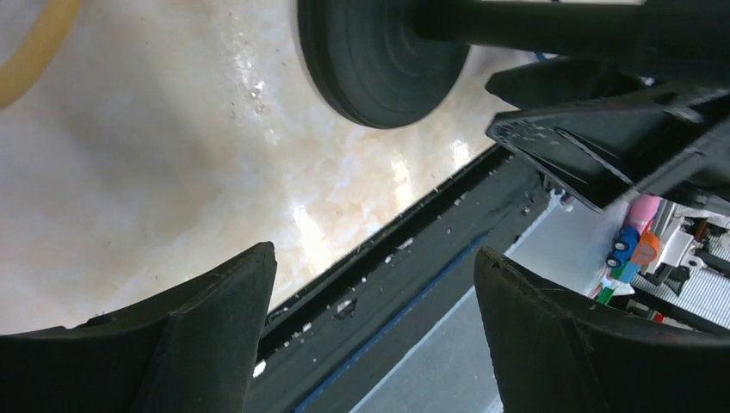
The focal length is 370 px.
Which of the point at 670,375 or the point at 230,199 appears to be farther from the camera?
the point at 230,199

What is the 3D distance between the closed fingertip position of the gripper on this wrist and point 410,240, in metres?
0.13

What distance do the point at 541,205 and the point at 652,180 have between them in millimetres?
229

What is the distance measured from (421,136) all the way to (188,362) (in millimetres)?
190

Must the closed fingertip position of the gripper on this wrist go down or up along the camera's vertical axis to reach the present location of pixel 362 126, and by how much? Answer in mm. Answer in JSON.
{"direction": "up", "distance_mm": 63}

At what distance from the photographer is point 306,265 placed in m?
0.21

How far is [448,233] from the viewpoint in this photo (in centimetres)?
30.6

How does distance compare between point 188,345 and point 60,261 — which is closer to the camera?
point 188,345

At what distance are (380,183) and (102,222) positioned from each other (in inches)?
5.58

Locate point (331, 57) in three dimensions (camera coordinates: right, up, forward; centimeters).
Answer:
(-1.7, 6.3, 15.6)

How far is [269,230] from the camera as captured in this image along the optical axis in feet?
0.61

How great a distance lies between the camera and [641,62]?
4.60 inches

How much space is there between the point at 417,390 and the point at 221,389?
319 millimetres

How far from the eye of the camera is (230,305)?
0.11 m

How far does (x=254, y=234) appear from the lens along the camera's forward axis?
0.18 m

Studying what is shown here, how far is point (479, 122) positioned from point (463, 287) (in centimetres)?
16.1

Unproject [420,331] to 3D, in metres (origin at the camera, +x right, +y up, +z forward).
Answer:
(0.044, -0.111, 0.329)

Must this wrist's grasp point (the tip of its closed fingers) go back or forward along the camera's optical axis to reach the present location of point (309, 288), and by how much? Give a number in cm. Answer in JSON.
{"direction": "forward", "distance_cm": 7.4}

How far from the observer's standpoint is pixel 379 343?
0.29 meters

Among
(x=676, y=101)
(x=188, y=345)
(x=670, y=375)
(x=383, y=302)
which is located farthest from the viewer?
(x=383, y=302)

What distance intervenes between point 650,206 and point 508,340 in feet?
2.67

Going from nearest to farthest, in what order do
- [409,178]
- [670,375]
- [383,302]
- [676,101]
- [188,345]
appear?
[670,375], [188,345], [676,101], [409,178], [383,302]

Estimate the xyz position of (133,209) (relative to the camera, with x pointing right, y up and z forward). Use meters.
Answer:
(-0.090, -0.001, 0.140)

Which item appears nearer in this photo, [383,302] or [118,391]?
[118,391]

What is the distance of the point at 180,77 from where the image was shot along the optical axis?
13.4cm

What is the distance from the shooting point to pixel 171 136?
140 millimetres

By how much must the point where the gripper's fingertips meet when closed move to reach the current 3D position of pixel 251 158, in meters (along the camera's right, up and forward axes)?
(-0.053, 0.041, 0.016)
